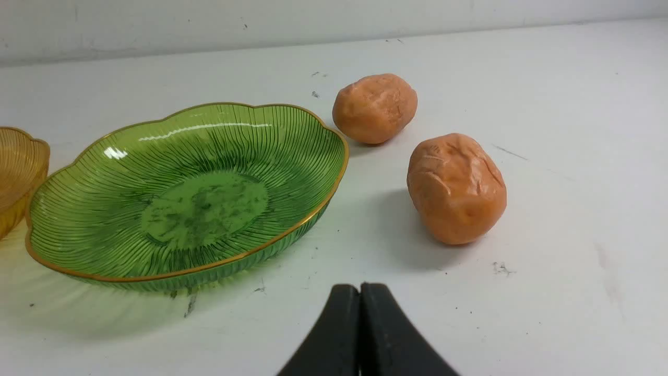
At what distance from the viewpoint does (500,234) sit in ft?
1.097

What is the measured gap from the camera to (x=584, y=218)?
1.115 ft

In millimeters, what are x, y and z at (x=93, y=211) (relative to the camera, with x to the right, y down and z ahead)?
(-198, 12, 376)

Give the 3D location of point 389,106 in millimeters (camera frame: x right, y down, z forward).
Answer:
(40, -80, 419)

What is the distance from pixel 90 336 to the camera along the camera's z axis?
0.292 m

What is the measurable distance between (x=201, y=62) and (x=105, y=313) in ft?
1.585

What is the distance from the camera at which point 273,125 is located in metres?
0.443

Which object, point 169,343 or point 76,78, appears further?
point 76,78

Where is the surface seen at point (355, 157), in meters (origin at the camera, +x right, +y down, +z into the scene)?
(0.011, -0.036, 0.440)

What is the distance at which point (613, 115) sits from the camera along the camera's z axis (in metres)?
0.451

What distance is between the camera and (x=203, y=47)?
74.2cm

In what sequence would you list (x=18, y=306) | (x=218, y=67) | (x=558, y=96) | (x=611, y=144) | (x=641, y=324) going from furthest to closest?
(x=218, y=67) → (x=558, y=96) → (x=611, y=144) → (x=18, y=306) → (x=641, y=324)

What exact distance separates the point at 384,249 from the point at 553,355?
12.5cm

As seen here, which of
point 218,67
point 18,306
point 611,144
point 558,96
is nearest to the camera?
point 18,306

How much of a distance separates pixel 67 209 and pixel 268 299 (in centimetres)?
18.4

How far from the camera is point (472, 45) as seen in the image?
64.3cm

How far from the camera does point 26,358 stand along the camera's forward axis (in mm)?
282

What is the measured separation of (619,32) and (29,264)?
0.694 metres

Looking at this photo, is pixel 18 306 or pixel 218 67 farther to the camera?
pixel 218 67

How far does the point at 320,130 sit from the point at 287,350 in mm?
199

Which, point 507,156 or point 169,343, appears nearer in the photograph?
point 169,343

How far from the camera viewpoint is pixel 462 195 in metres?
0.291

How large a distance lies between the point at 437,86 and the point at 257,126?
0.224m
